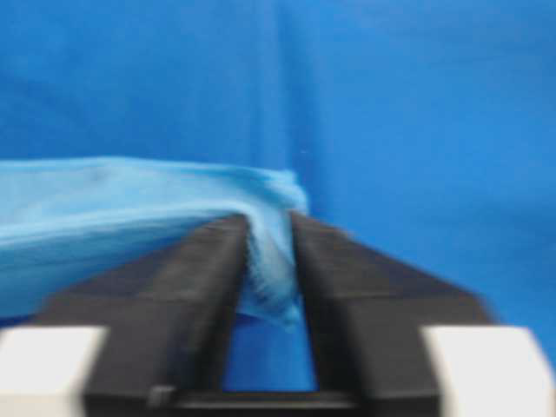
farthest of the surface at 272,360 and the surface at 33,44 = surface at 33,44
the surface at 252,163 observed depth (mm) = 245
3D dist the surface at 33,44 to the surface at 96,103 (mm) = 48
camera range to the surface at 96,103 (mm) = 256
the surface at 420,38 depth value (mm) = 280
range to the surface at 494,149 (mm) = 256
the surface at 150,53 distance from lens (mm) = 269
